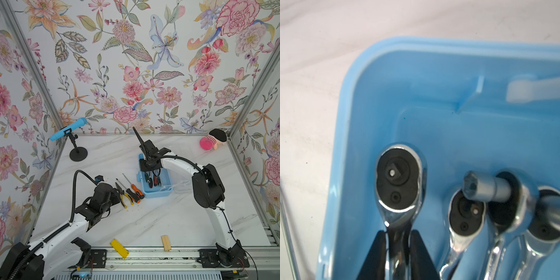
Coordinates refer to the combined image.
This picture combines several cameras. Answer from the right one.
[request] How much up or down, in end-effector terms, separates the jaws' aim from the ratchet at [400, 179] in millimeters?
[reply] up: 38 mm
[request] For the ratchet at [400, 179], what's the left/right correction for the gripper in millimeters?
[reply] right: 3 mm
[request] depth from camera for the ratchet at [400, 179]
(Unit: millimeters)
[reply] 79 mm
